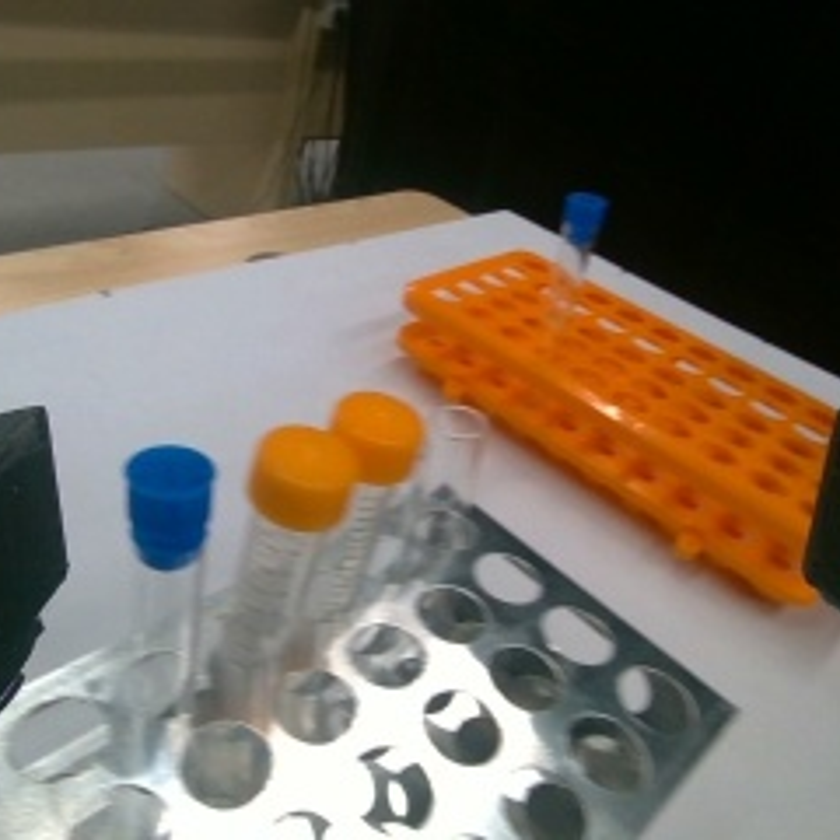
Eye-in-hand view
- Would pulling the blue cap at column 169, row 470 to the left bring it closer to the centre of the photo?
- No
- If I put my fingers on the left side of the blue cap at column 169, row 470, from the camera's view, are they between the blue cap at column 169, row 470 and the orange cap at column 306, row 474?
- No
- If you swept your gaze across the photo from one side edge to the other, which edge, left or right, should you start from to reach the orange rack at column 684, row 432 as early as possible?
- Right
